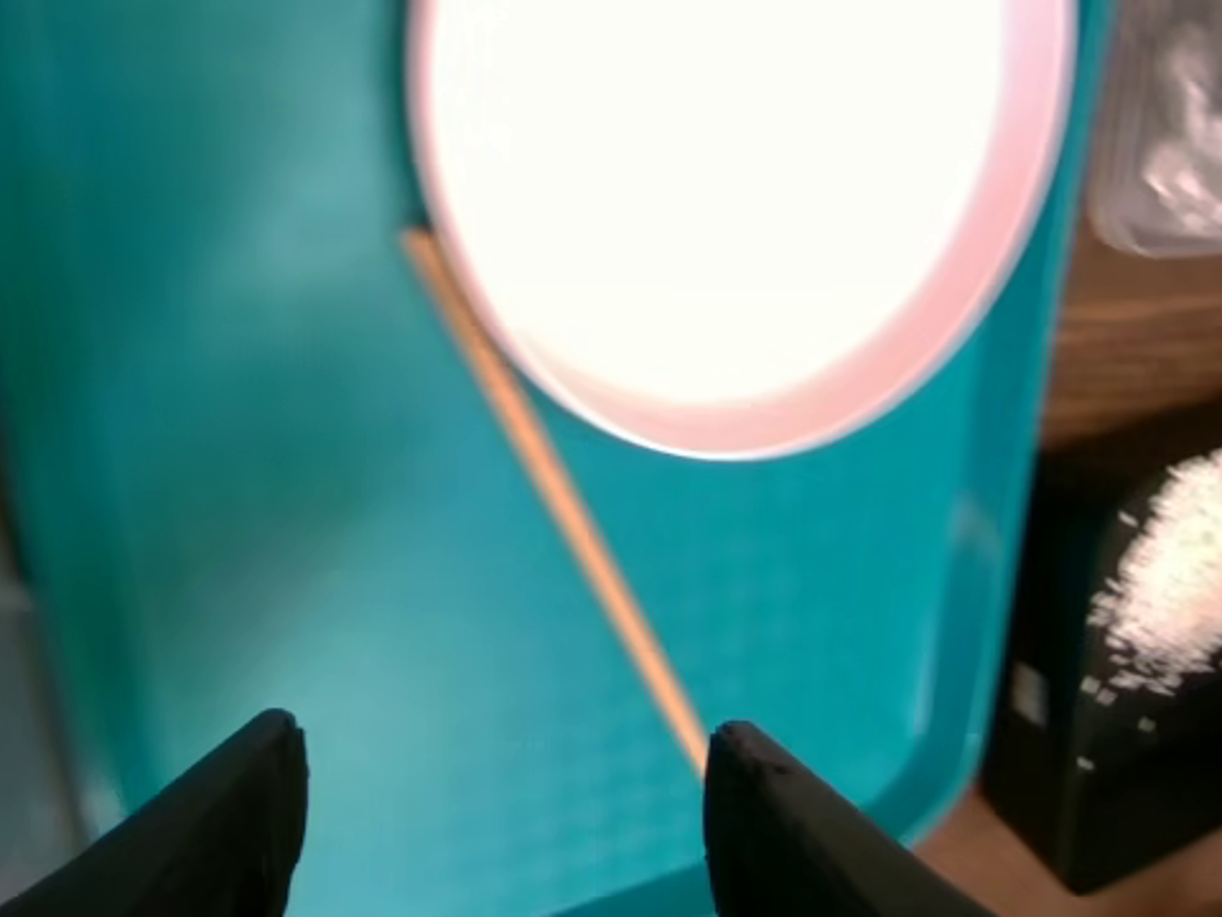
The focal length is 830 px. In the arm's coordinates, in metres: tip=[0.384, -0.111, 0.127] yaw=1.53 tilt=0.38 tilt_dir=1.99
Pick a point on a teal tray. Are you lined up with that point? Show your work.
Teal tray: pixel (294, 546)
Going straight down, the gripper lands at: (335, 455)
Error right in the picture ~ -0.012 m
Error up in the picture ~ -0.024 m
Picture right, in the arm's axes = (cos(yaw), sin(yaw)) = (cos(1.53), sin(1.53)) = (0.041, 0.999)
Picture up, in the arm's axes = (-sin(yaw), cos(yaw)) = (-0.999, 0.041)
Move = error right * picture right + error up * picture up = -0.012 * (0.041, 0.999) + (-0.024) * (-0.999, 0.041) = (0.023, -0.013) m
New position = tip + move = (0.384, -0.111) + (0.023, -0.013) = (0.407, -0.124) m
Distance to move = sqrt(0.023**2 + (-0.013)**2) = 0.026 m
Lined up (within 0.02 m)? 0.026 >= 0.02, so no
